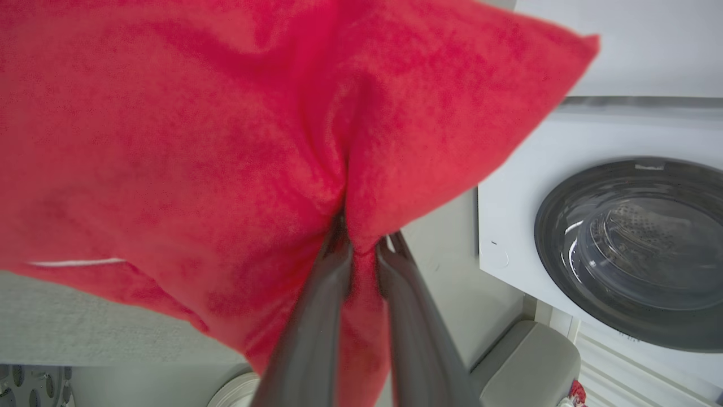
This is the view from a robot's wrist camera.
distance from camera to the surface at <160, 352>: 16 centimetres
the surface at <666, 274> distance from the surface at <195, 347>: 81 centimetres
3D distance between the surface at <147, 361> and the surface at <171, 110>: 16 centimetres
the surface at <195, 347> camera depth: 18 centimetres
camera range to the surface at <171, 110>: 9 centimetres
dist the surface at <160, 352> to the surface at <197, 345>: 2 centimetres
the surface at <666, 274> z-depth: 53 centimetres
